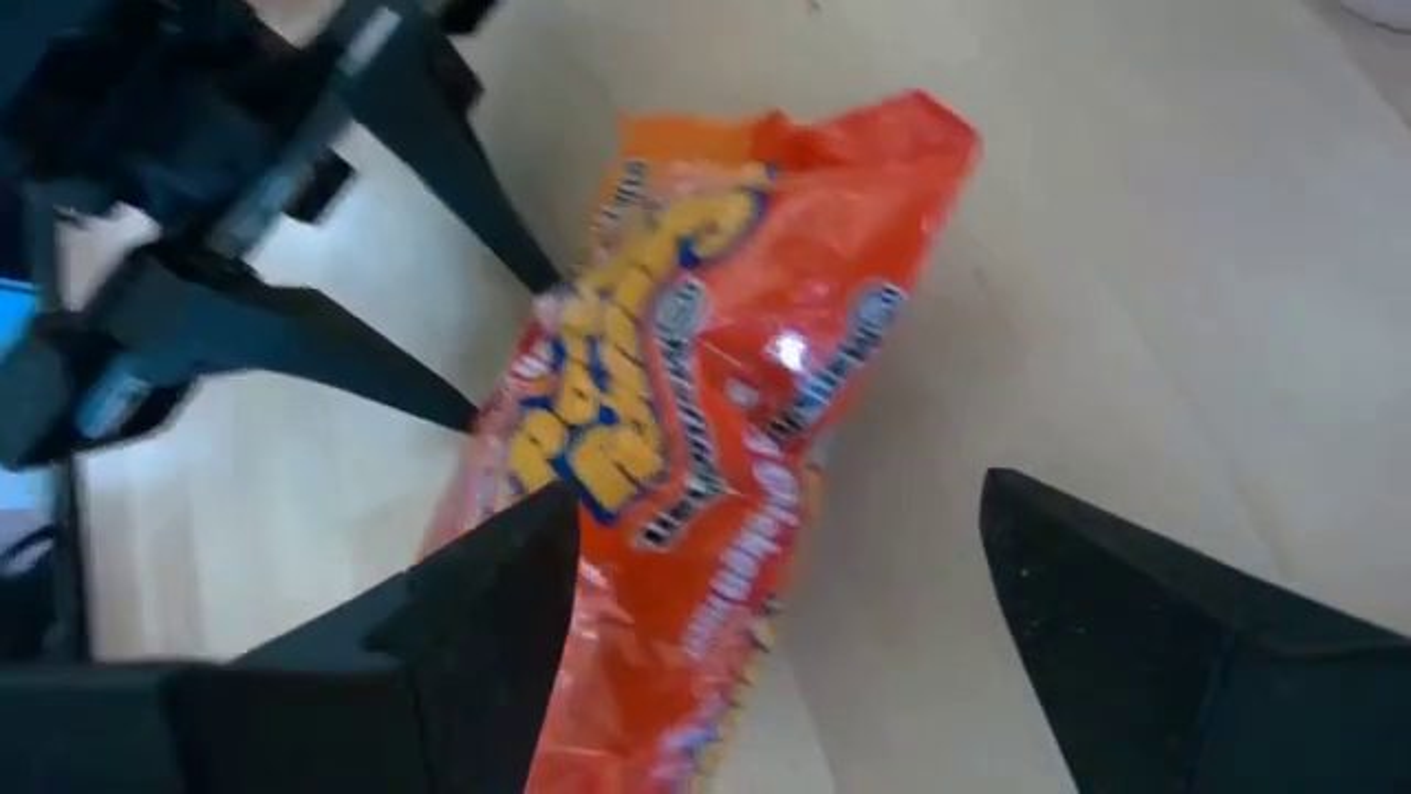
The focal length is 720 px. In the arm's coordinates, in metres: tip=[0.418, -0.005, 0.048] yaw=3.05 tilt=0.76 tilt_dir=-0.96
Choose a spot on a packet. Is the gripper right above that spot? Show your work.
Packet: pixel (706, 420)
Going straight down, the gripper lands at: (878, 524)
Gap right in the image ≈ -0.016 m
Gap up in the image ≈ 0.017 m
Image right, in the arm's axes = (cos(yaw), sin(yaw)) = (cos(3.05), sin(3.05)) = (-0.996, 0.091)
Image up, in the arm's axes = (-sin(yaw), cos(yaw)) = (-0.091, -0.996)
Move = gap right × image right + gap up × image up = -0.016 × (-0.996, 0.091) + 0.017 × (-0.091, -0.996) = (0.014, -0.018) m
New position = tip + move = (0.418, -0.005) + (0.014, -0.018) = (0.432, -0.023) m
Length of the move = √(0.014² + (-0.018)²) = 0.023 m
Lined up (within 0.02 m)? 0.023 ≥ 0.02, so no
